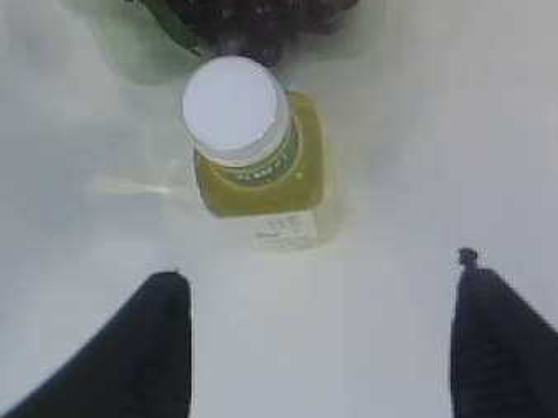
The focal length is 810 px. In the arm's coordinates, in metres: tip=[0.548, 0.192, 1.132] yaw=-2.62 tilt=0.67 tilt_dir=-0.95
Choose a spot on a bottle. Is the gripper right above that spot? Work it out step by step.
Bottle: at (261, 174)
Where the gripper would land: (361, 360)
Gap right in the picture ≈ -0.038 m
Gap up in the picture ≈ 0.071 m
Picture right, in the arm's axes = (cos(yaw), sin(yaw)) = (cos(-2.62), sin(-2.62)) = (-0.867, -0.498)
Picture up, in the arm's axes = (-sin(yaw), cos(yaw)) = (0.498, -0.867)
Move = gap right * picture right + gap up * picture up = -0.038 * (-0.867, -0.498) + 0.071 * (0.498, -0.867) = (0.068, -0.043) m
Target = tip + move = (0.548, 0.192) + (0.068, -0.043) = (0.616, 0.149) m
Distance to move = sqrt(0.068^2 + (-0.043)^2) = 0.080 m
Lined up (within 0.02 m)? 0.080 >= 0.02, so no
